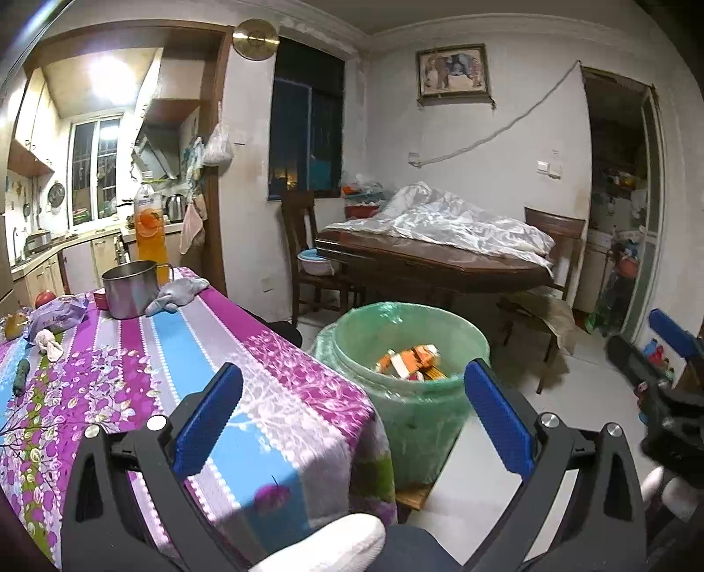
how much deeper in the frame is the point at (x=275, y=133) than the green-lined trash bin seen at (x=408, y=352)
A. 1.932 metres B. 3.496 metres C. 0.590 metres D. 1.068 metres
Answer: D
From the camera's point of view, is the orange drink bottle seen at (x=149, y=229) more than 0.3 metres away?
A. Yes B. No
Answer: A
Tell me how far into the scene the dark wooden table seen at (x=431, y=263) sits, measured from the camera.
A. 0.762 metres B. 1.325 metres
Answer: A
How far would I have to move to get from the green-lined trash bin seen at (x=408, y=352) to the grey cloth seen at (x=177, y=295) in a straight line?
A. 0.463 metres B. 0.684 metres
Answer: A
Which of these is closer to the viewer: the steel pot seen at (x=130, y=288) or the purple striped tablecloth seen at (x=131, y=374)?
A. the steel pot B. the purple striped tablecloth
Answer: B
